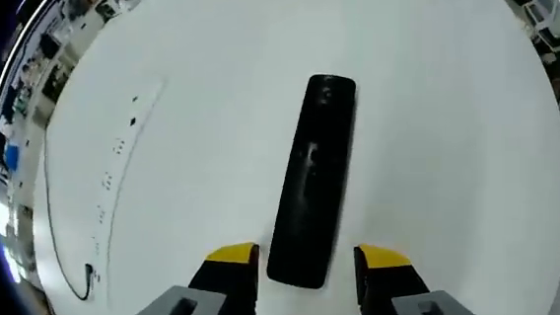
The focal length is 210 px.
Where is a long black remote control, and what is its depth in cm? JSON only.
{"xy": [301, 250], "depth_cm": 11.7}
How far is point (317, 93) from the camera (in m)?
0.153
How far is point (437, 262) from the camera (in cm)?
11.5
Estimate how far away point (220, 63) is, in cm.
18.7
